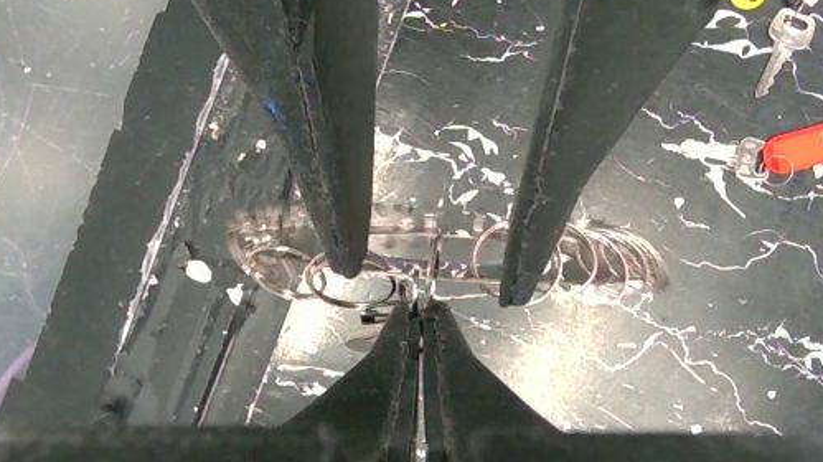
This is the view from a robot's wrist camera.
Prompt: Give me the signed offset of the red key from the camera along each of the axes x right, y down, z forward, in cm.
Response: (21.4, -4.8, 37.4)

